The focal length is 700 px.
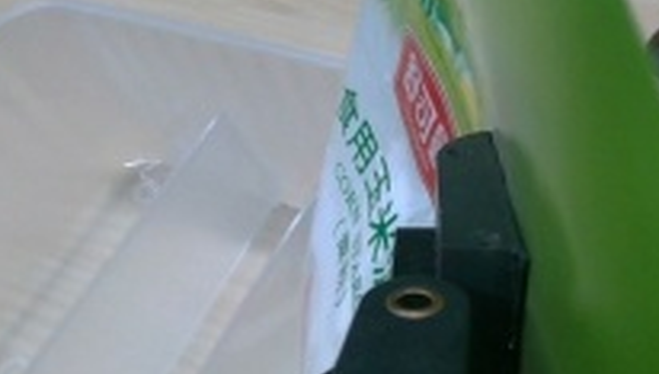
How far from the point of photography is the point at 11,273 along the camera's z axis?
0.307 m

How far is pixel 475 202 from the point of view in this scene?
0.086 meters

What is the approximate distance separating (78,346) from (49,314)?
0.255 ft

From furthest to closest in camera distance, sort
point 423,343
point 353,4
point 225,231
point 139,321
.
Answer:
point 353,4
point 225,231
point 139,321
point 423,343

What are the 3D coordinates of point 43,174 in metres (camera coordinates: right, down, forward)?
(-0.116, -0.006, 0.306)

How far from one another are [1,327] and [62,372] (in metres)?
0.089

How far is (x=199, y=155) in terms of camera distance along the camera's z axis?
25.1 centimetres

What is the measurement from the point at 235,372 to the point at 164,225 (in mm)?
61

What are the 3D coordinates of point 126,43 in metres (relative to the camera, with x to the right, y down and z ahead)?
(-0.073, -0.053, 0.267)

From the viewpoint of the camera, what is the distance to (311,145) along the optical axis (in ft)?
0.845

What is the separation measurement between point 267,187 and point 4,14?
11.5 centimetres

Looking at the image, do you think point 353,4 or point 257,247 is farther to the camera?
point 353,4

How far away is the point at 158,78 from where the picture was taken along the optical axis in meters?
0.275

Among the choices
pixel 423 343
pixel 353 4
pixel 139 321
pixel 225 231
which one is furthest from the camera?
pixel 353 4

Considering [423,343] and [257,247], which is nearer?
[423,343]

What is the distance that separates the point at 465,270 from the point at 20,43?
245 millimetres

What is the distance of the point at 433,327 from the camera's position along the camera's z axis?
2.68 inches

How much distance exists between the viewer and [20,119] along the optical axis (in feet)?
0.952

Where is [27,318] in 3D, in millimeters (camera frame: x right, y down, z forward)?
(-122, 53, 309)

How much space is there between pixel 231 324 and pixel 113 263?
59 mm

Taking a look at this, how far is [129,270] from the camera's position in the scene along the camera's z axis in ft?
0.799

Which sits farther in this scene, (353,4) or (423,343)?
(353,4)

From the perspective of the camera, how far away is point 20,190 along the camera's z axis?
0.300 meters
